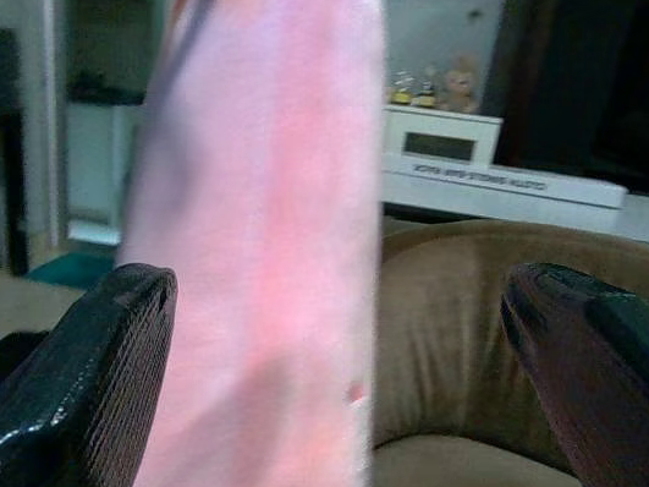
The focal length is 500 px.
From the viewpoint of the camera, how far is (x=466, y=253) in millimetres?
858

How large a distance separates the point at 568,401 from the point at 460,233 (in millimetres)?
839

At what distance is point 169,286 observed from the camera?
0.323 feet

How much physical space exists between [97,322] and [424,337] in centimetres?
74.9

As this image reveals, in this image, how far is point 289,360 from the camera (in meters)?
0.19

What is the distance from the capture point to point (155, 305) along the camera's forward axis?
0.09 metres

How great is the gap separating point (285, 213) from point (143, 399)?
0.12m

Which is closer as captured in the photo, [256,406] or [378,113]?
[256,406]

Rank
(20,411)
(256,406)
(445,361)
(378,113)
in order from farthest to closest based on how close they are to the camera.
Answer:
(445,361), (378,113), (256,406), (20,411)

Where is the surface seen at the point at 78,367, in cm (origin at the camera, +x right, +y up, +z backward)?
(-3.1, -1.6, -6.1)

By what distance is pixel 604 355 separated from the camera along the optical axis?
7.2 centimetres

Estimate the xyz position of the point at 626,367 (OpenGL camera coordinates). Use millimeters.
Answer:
(40, -17, -68)

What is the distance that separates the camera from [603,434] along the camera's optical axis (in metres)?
0.07

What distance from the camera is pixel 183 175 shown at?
0.18 m

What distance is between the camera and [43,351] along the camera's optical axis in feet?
0.21

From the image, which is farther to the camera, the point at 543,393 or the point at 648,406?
the point at 543,393

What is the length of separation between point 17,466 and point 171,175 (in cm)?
14.2

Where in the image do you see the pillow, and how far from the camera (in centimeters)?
(267,245), 18.6 centimeters
